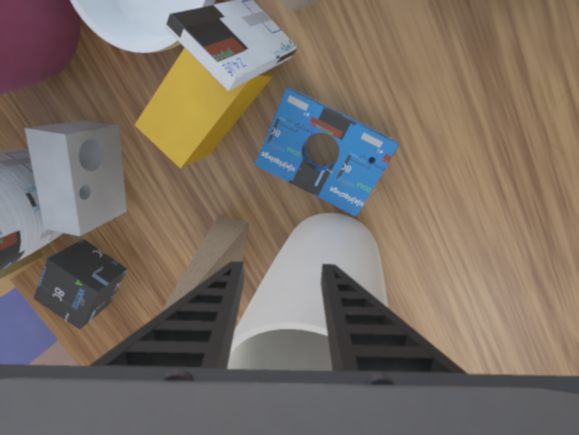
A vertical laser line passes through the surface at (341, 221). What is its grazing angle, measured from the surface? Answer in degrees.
3 degrees

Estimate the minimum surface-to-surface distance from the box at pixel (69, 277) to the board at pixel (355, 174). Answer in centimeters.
20.3 cm

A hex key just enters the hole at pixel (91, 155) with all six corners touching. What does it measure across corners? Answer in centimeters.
2.7 cm

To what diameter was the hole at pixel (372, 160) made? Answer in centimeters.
0.5 cm

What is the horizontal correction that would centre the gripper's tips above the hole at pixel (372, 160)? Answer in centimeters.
3.1 cm

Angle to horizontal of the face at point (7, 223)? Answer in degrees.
88 degrees

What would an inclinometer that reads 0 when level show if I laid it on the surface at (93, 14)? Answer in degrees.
81 degrees

